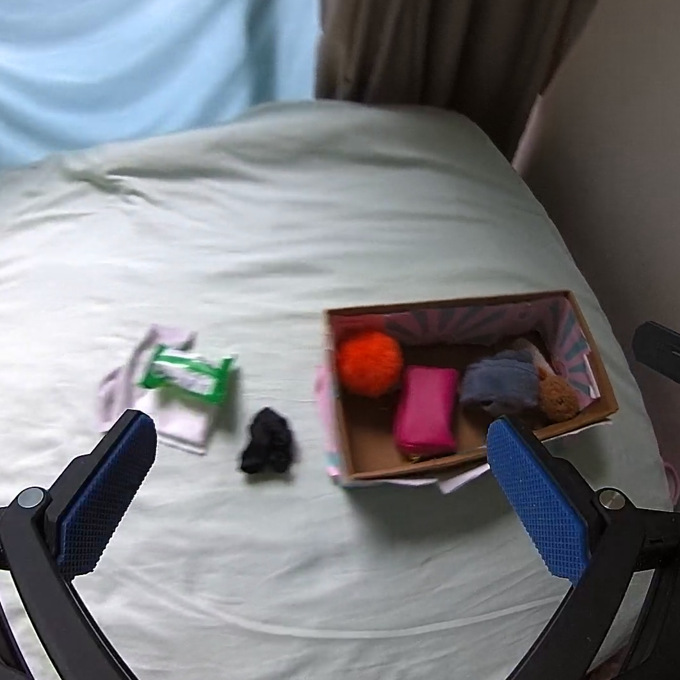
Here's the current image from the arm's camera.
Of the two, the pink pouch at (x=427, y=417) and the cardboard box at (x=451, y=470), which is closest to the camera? The cardboard box.
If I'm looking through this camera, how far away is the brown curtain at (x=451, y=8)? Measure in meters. 0.584 meters.
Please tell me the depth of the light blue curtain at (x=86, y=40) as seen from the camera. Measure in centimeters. 60.4 centimeters.
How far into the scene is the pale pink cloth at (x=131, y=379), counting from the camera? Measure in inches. 16.6 inches.
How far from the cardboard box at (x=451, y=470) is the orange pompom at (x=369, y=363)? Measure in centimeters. 12.8 centimeters.
